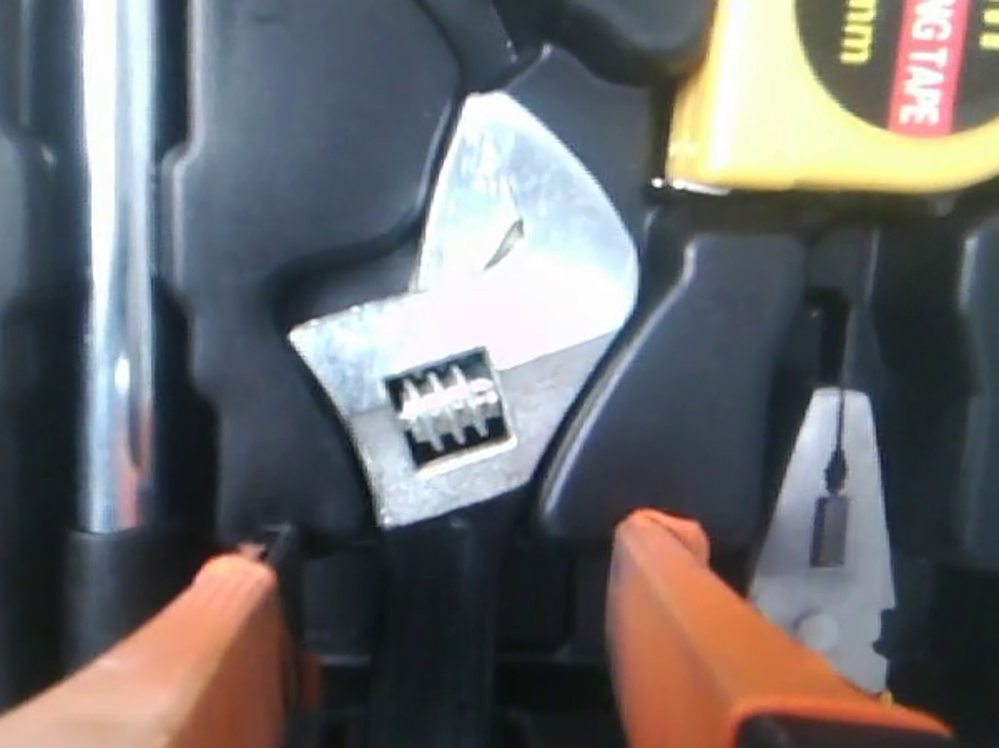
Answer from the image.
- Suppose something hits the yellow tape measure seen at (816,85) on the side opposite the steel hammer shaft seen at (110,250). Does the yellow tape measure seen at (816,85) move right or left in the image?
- left
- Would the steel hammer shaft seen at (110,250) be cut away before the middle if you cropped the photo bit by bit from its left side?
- yes
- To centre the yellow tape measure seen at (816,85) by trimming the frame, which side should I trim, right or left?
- left
